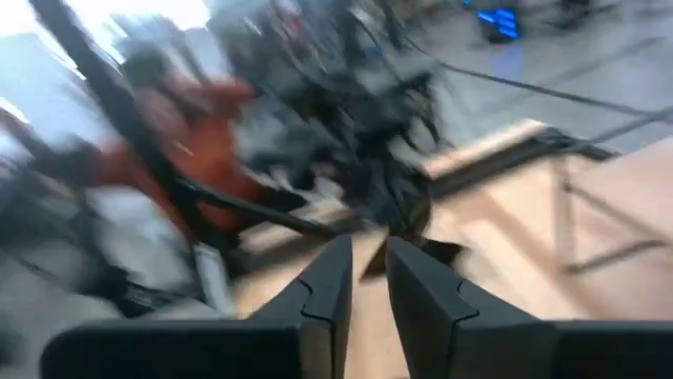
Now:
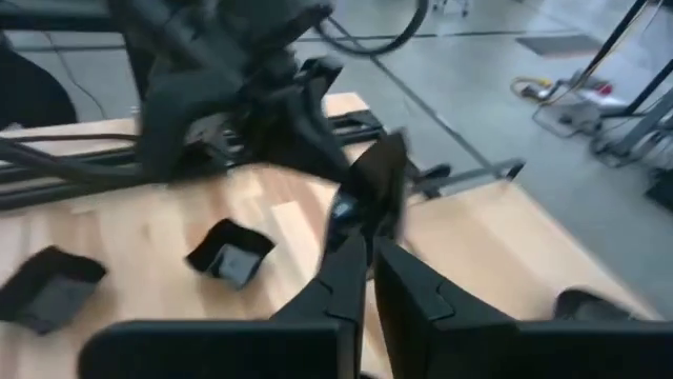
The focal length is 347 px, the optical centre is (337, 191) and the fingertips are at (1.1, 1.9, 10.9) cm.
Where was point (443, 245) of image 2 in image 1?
[634, 193]
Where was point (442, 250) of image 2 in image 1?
[634, 197]
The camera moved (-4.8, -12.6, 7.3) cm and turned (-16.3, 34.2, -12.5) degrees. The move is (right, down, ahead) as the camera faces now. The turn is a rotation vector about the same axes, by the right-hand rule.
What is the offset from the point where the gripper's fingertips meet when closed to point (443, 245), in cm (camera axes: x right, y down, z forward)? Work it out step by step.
Match in image 1: (634, 193)
Lens distortion: small
Without the rotation = (634, 193) rotated by (16.3, -34.2, 12.5) degrees = (382, 133)
Disparity in y = 133 - 245 = -112 px
Pixels from centre = 133 - 191 = -58 px
Depth = (focal length × move down - pixels from centre × move ahead) / disparity = (347 × (-12.6) - (-58) × 7.3) / (-112) = (-4372.2 - (-423.4)) / (-112) = -3948.8 / (-112) = 35.3 cm
Right of the camera = (x - centre x) × depth / focal length = (443 - 337) × 35.3 / 347 = 10.8 cm
Down from the camera = (y - centre y) × depth / focal length = (245 - 191) × 35.3 / 347 = 5.5 cm
Offset = (right, down, depth) - fingertips = (10.8, 5.5, 35.3) - (1.1, 1.9, 10.9) = (9.7, 3.6, 24.4) cm
Between the fingers? no
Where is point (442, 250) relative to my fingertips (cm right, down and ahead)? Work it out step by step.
Match in image 1: (634, 197)
Lens distortion: small
Without the rotation = (634, 197) rotated by (16.3, -34.2, 12.5) degrees = (381, 136)
Disparity in y = 136 - 250 = -114 px
Pixels from centre = 136 - 191 = -55 px
Depth = (focal length × move down - pixels from centre × move ahead) / disparity = (347 × (-12.6) - (-55) × 7.3) / (-114) = (-4372.2 - (-401.5)) / (-114) = -3970.7 / (-114) = 34.8 cm
Right of the camera = (x - centre x) × depth / focal length = (442 - 337) × 34.8 / 347 = 10.5 cm
Down from the camera = (y - centre y) × depth / focal length = (250 - 191) × 34.8 / 347 = 5.9 cm
Offset = (right, down, depth) - fingertips = (10.5, 5.9, 34.8) - (1.1, 1.9, 10.9) = (9.4, 4.0, 23.9) cm
Between the fingers? no
